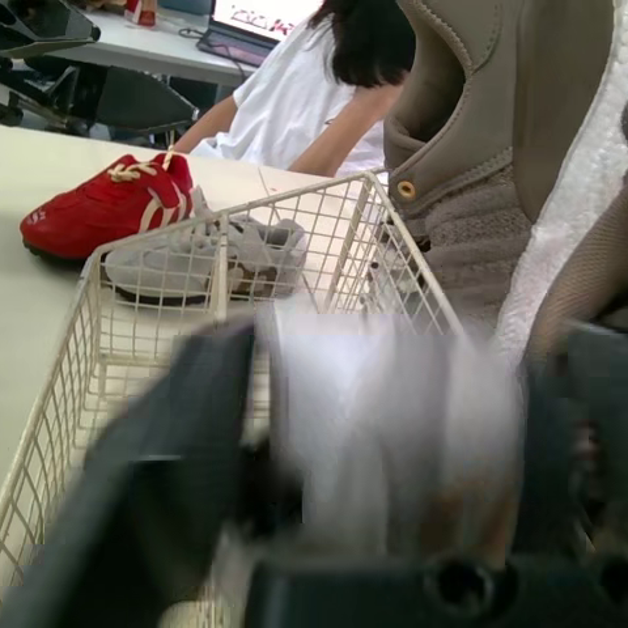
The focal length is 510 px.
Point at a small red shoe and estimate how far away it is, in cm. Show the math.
Location: (111, 203)
Endpoints: (24, 240), (190, 172)
Size in pixels = sqrt((190 - 24)**2 + (240 - 172)**2) = 179 px
Physical size ~ 16.1 cm
Distance from the camera = focal length * physical size / size in pixels = 510 * 16.1 / 179 = 45.9 cm
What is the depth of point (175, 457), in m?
0.063
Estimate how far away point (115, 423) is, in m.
0.066
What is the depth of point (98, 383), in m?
0.322
